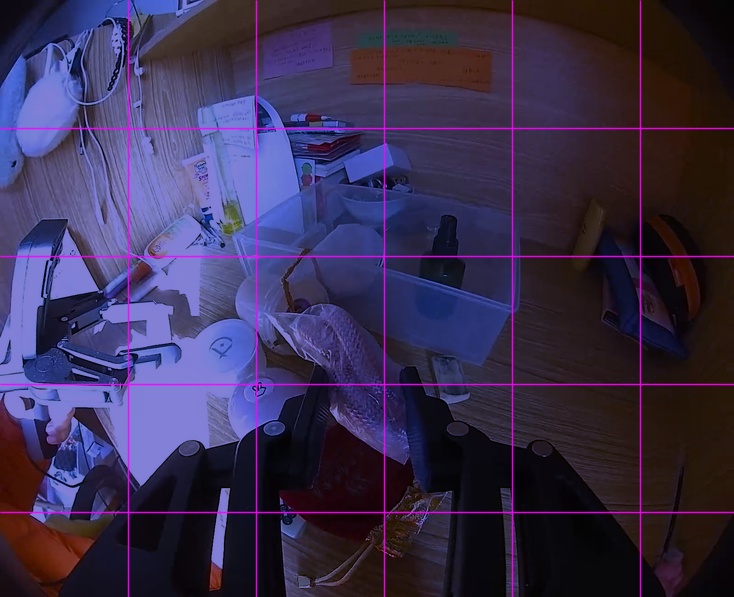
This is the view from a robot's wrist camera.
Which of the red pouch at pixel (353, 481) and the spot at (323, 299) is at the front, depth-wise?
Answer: The red pouch at pixel (353, 481).
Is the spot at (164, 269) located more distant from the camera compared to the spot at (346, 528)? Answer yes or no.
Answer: Yes.
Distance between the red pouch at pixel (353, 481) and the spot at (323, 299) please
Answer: 0.147 meters.
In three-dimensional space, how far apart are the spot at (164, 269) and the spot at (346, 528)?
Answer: 0.430 meters.
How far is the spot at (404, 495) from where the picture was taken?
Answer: 0.139 meters.
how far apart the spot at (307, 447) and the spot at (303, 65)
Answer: 0.519 meters.
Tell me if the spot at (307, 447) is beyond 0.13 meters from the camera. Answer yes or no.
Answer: No.
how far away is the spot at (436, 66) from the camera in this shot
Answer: 0.276 meters.
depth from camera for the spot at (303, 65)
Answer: 0.337 meters.
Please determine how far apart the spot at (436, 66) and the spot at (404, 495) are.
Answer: 0.465 meters.
